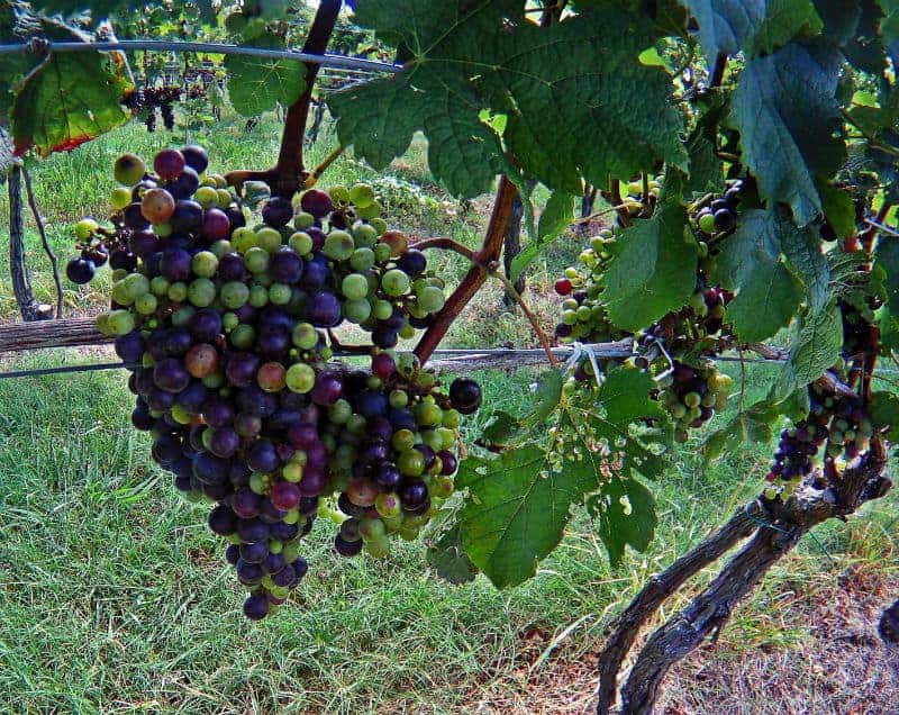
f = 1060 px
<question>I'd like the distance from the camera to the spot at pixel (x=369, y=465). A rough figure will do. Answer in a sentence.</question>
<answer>The camera is separated from the spot at pixel (x=369, y=465) by 0.51 meters.</answer>
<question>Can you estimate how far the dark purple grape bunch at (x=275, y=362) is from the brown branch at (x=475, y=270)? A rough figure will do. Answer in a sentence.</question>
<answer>Going straight from the brown branch at (x=475, y=270) to the dark purple grape bunch at (x=275, y=362) covers 0.13 meters.</answer>
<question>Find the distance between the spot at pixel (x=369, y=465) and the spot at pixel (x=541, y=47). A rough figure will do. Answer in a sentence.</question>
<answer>The segment joining the spot at pixel (x=369, y=465) and the spot at pixel (x=541, y=47) has a length of 0.21 meters.</answer>
